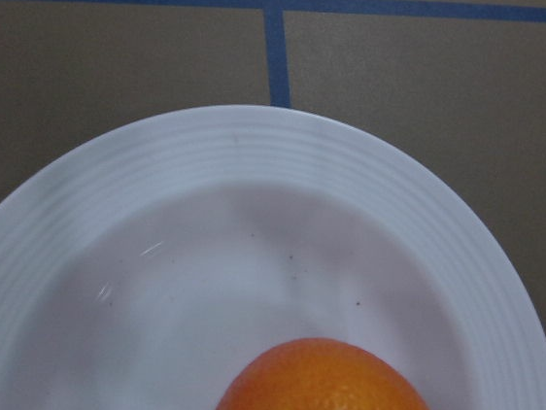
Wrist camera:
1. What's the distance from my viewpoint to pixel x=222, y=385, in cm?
16.9 cm.
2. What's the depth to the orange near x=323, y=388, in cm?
13.1 cm.
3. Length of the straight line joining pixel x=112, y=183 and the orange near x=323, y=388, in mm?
99 mm.
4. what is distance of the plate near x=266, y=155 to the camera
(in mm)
173 mm.
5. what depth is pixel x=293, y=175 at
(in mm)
173 mm.
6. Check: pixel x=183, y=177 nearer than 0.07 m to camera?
No.
